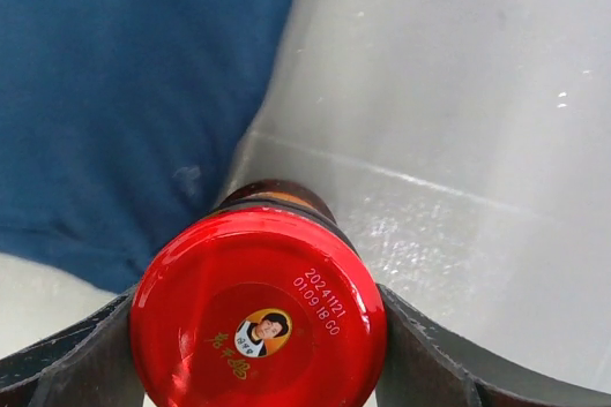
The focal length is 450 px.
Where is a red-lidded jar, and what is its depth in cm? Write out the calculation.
Pixel: (259, 325)
Edges: (152, 399), (361, 260)
Size in the image = sqrt((361 - 152)**2 + (399 - 260)**2) = 251 px
True size ~ 6.4 cm
Depth = focal length * true size / size in the image = 450 * 6.4 / 251 = 11.5 cm
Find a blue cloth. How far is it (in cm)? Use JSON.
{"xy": [87, 84], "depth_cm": 18.8}
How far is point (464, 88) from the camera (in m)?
0.227
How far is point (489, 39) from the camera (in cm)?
22.3
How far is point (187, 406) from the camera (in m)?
0.116
